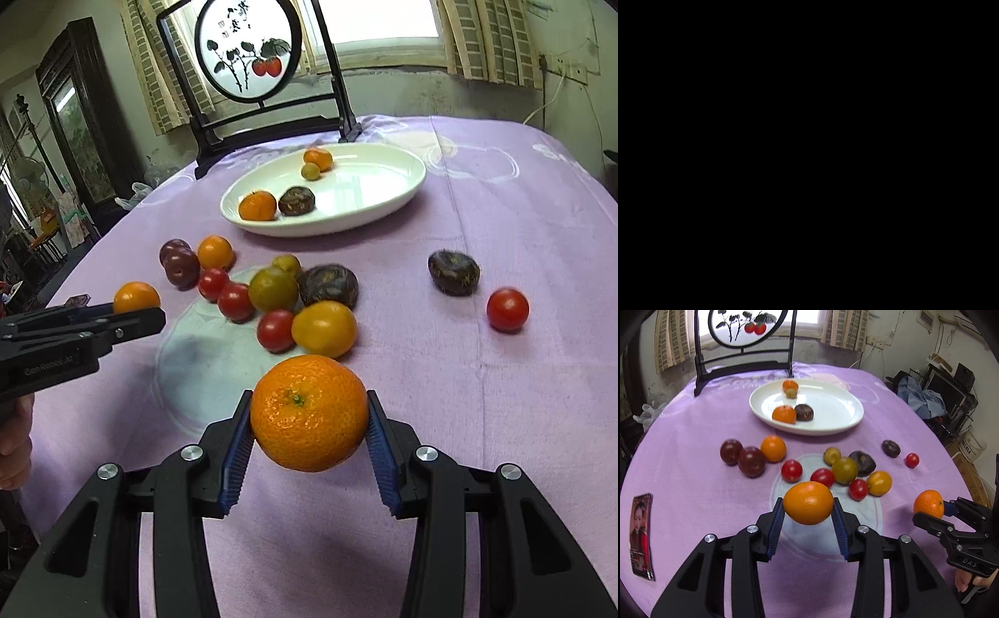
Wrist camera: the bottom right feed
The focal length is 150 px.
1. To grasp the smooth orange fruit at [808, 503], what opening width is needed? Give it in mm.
Roughly 37mm
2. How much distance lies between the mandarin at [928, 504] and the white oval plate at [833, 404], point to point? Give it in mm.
Roughly 307mm
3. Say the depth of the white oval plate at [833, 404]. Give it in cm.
Roughly 34.0cm
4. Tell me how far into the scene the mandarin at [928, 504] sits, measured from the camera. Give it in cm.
Roughly 11.4cm
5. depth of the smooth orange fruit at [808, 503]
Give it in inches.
Roughly 3.8in
